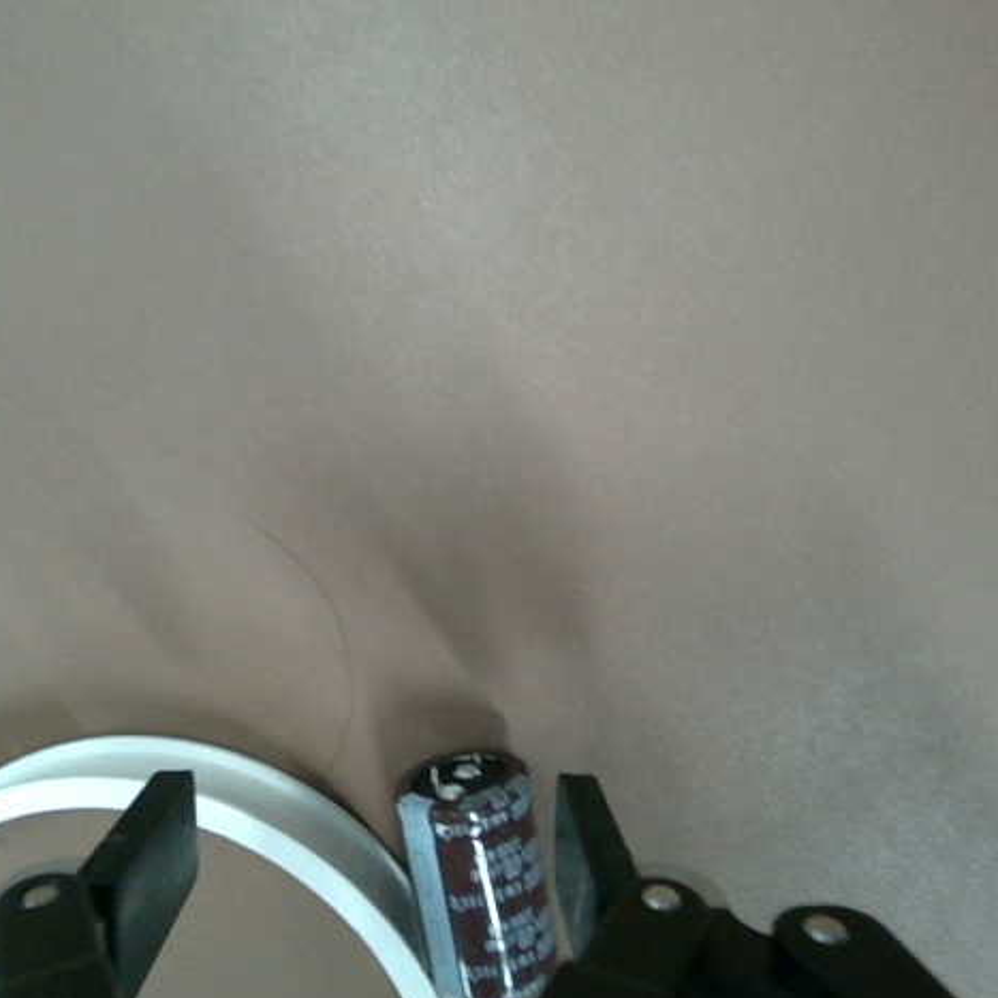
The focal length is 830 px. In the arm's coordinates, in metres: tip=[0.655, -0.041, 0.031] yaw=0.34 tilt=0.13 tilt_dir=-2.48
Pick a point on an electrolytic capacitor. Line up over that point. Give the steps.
Electrolytic capacitor: at (481, 877)
Going straight down, the gripper lands at: (395, 778)
Offset right in the image: about 0.021 m
Offset up in the image: about -0.014 m
Image right, in the arm's axes = (cos(yaw), sin(yaw)) = (cos(0.34), sin(0.34)) = (0.943, 0.333)
Image up, in the arm's axes = (-sin(yaw), cos(yaw)) = (-0.333, 0.943)
Move = offset right * image right + offset up * image up = 0.021 * (0.943, 0.333) + (-0.014) * (-0.333, 0.943) = (0.024, -0.006) m
Target = tip + move = (0.655, -0.041) + (0.024, -0.006) = (0.679, -0.047) m
Distance to move = sqrt(0.024^2 + (-0.006)^2) = 0.025 m
Lined up to begin with (within 0.02 m)? 0.025 >= 0.02, so no
